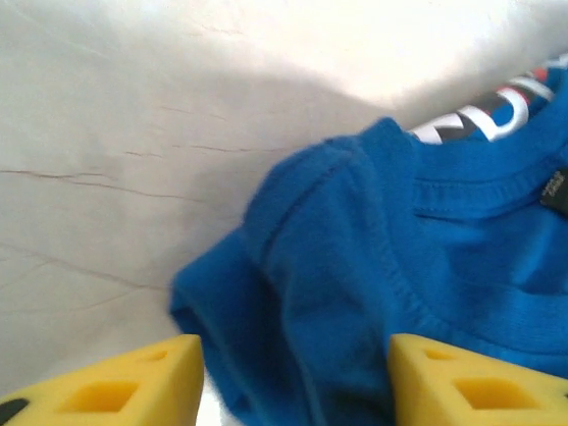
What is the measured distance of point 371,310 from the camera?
8.8 cm

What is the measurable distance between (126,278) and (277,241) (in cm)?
4.2

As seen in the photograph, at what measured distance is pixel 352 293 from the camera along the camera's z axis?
88 millimetres

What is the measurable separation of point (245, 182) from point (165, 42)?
0.043 meters

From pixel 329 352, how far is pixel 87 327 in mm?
60

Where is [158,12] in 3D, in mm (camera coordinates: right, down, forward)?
(-33, -53, 104)

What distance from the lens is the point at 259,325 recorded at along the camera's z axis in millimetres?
95

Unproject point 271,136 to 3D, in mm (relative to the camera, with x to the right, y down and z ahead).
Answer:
(-4, -23, 121)

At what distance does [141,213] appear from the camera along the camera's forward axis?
10.4 centimetres

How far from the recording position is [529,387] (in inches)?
2.58

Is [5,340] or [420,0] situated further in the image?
[420,0]

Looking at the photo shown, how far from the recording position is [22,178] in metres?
0.092

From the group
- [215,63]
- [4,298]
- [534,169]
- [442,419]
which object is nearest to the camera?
[442,419]

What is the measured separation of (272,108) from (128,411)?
0.290ft

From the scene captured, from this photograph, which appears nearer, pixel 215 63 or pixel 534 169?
pixel 215 63

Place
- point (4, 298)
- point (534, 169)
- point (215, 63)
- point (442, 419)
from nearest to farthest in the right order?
point (442, 419) < point (4, 298) < point (215, 63) < point (534, 169)

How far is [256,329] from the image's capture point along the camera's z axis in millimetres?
95

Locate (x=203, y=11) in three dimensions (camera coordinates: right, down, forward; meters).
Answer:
(-0.022, -0.056, 0.110)

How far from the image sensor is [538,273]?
0.129 metres

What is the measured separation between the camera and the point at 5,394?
0.296 ft

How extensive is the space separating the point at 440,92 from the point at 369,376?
11.8 cm

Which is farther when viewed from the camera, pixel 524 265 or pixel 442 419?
pixel 524 265

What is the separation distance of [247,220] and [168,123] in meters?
0.035
